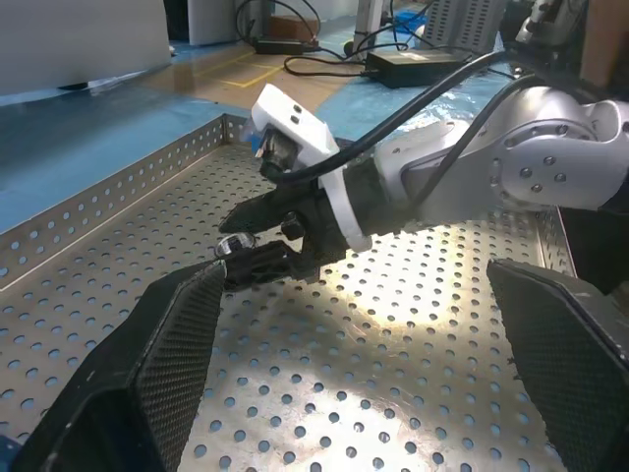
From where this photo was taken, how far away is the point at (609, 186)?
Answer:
~7.4 in
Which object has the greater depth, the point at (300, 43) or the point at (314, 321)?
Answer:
the point at (300, 43)
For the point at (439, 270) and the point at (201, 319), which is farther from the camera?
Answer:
the point at (439, 270)
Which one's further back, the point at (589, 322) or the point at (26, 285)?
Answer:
the point at (26, 285)
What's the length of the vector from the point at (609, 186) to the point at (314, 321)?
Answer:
~7.5 in
